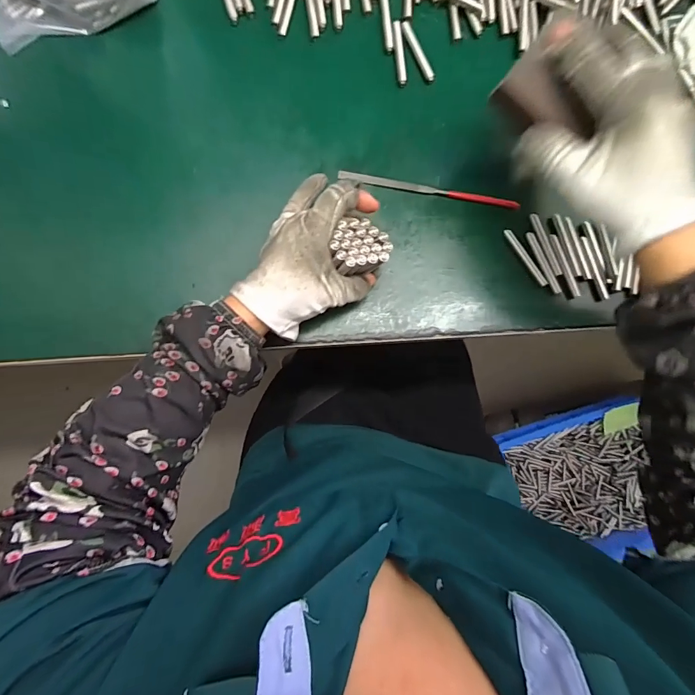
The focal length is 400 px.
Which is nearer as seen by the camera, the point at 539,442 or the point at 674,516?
the point at 674,516

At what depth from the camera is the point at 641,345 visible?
0.258m

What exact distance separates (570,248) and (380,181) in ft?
0.581

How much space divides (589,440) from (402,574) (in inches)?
36.04

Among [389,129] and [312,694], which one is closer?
[312,694]

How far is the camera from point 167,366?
271 millimetres

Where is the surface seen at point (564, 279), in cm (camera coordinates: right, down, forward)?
(18.9, -5.9, 34.6)

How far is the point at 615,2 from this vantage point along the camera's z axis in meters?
0.360

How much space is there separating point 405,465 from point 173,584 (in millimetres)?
234

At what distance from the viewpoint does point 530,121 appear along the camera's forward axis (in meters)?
0.261

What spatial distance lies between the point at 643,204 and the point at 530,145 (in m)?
0.077

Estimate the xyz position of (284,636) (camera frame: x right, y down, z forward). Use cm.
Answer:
(-2.8, 12.7, 17.5)

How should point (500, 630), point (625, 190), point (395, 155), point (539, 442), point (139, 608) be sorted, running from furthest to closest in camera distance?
point (539, 442), point (395, 155), point (625, 190), point (139, 608), point (500, 630)

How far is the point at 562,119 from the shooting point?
253 mm

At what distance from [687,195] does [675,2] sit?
0.310 m

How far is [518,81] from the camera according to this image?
0.254 meters

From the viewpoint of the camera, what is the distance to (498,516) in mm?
292

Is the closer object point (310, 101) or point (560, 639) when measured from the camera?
point (560, 639)

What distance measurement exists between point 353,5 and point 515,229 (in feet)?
0.829

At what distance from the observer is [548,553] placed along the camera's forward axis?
0.802 feet

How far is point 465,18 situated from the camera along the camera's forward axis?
36.4 cm

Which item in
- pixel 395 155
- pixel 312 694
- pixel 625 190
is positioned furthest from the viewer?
pixel 395 155

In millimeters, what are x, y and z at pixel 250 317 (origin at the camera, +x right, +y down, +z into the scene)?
(-68, -21, 282)
